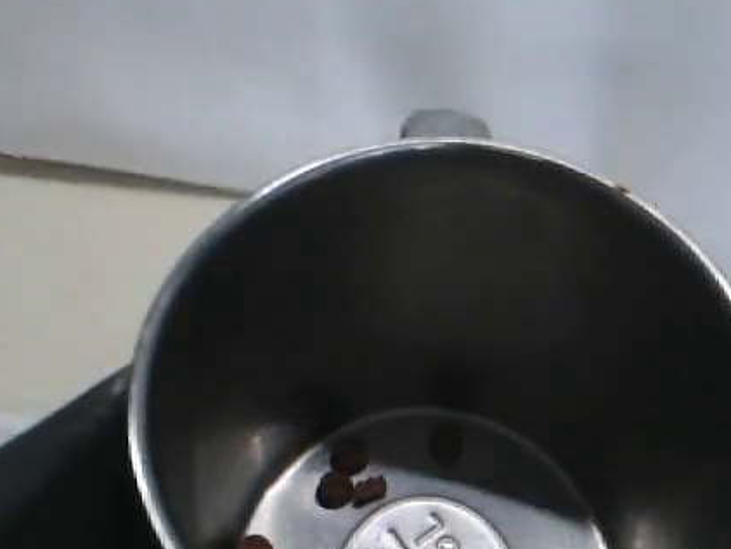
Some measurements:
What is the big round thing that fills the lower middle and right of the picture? A metal cup or pot
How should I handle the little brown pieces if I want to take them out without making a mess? Tip them out slowly over a bowl or tray so none of them roll away.
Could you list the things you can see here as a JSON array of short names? ["metal cup or pot", "small brown pieces", "pale surface", "dark object at the lower left"]
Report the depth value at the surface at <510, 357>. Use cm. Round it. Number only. 13
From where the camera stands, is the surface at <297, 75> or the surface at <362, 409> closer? surface at <362, 409>
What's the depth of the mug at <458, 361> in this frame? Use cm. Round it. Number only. 14
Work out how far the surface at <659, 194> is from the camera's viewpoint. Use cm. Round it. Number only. 46
